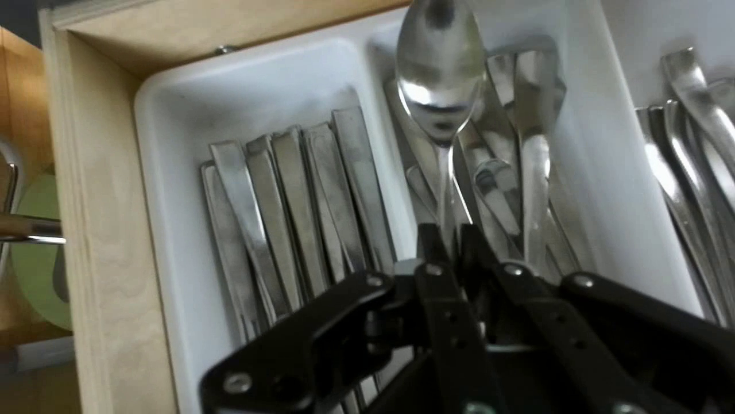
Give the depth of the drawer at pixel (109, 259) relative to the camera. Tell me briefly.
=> The drawer at pixel (109, 259) is at a depth of 7.2 inches.
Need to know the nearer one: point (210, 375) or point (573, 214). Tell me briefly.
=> Looking at point (210, 375) and point (573, 214), the camera sits closer to point (210, 375).
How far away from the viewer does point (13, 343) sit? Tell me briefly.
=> The depth of point (13, 343) is 40.8 inches.
